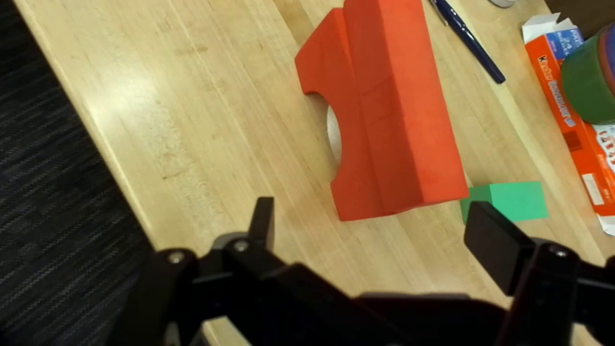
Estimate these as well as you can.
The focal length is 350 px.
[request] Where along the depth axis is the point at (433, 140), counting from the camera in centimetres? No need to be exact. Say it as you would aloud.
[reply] twenty-one centimetres
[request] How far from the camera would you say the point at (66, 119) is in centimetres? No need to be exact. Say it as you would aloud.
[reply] one hundred sixteen centimetres
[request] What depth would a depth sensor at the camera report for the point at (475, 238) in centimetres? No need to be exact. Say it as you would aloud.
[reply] fifteen centimetres
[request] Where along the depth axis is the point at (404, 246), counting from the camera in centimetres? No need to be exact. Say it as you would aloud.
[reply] thirty-three centimetres
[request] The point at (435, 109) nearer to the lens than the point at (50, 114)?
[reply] yes
